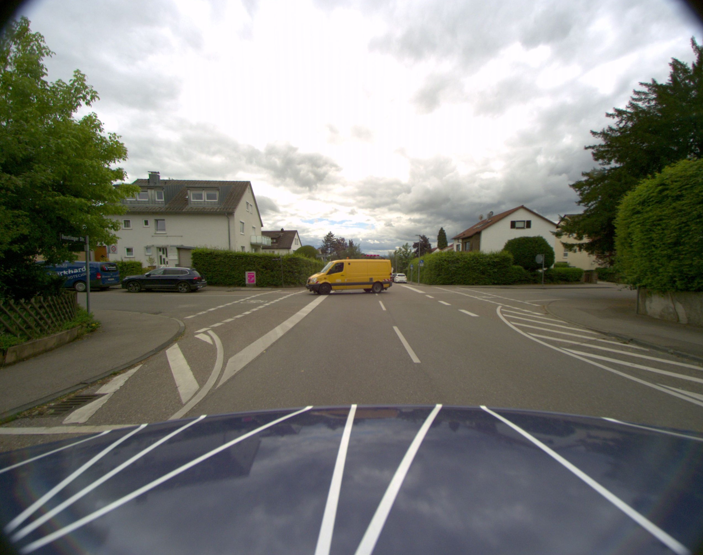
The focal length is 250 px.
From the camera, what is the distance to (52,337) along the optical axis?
5.59 m

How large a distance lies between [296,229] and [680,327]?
5821 centimetres

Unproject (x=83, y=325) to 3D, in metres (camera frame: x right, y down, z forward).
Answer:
(-7.02, 1.26, 6.70)

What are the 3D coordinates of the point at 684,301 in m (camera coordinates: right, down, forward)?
(9.59, 0.70, 7.08)

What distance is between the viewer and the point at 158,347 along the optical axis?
20.3ft

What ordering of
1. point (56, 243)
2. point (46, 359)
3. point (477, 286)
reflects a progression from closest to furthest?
point (46, 359) → point (56, 243) → point (477, 286)

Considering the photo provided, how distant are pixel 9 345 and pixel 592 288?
36.8m

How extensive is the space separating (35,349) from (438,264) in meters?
28.4

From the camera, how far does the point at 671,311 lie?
758 cm

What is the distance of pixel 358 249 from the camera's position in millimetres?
63328

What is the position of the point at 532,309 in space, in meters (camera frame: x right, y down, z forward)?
(9.11, 1.60, 12.45)

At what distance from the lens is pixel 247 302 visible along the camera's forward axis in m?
13.7

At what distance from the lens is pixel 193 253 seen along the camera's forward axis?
20009 mm

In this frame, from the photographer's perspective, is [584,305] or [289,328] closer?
[289,328]

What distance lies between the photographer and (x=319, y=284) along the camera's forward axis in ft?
52.4

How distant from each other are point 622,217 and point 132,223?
118ft

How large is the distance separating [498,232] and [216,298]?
110 feet

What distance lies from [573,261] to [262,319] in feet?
163

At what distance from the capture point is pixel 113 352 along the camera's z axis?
18.9ft

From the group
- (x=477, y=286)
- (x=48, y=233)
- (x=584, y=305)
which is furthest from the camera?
(x=477, y=286)

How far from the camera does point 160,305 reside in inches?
513

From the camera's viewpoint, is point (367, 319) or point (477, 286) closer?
point (367, 319)

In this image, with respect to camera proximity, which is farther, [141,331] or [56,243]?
[141,331]
